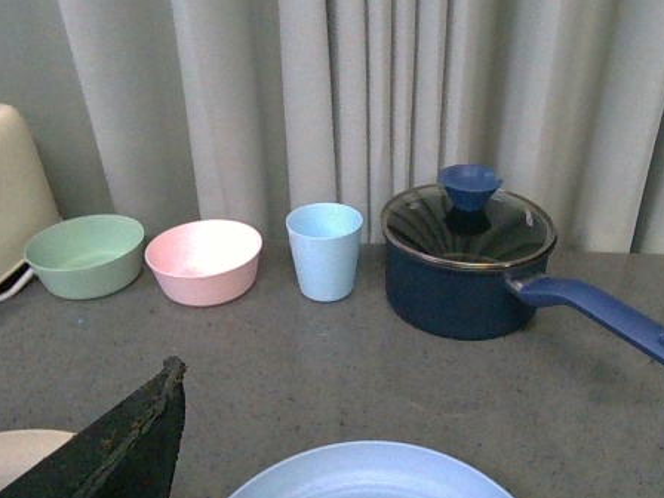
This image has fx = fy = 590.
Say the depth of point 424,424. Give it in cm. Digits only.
45.6
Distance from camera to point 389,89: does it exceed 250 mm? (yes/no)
Yes
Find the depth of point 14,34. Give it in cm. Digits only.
64.8
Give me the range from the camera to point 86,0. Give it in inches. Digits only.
23.3
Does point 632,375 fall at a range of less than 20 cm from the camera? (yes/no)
No
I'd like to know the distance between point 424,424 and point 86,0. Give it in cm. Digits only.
50.9
